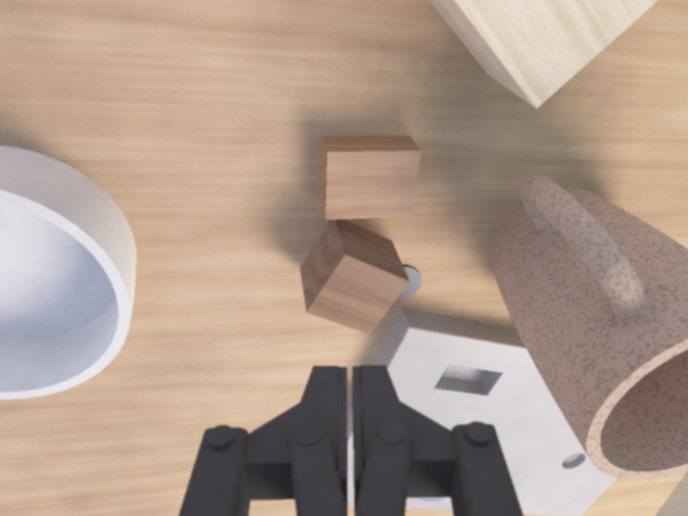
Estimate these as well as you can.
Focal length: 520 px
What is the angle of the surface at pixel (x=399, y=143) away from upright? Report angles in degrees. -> 0 deg
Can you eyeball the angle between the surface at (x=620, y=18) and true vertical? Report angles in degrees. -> 90 deg
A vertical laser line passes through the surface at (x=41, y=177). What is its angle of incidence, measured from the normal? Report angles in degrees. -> 84 deg
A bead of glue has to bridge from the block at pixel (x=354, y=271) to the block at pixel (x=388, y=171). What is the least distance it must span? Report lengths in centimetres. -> 0.6 centimetres
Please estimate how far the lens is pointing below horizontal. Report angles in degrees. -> 54 deg
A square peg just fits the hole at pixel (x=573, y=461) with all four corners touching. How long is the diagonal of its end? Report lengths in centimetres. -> 1.6 centimetres
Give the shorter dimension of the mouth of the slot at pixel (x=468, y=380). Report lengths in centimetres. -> 1.8 centimetres
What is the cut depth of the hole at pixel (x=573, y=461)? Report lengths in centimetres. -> 0.5 centimetres
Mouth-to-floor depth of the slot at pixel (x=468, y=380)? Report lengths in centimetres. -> 1.0 centimetres
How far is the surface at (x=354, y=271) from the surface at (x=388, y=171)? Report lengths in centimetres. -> 3.9 centimetres
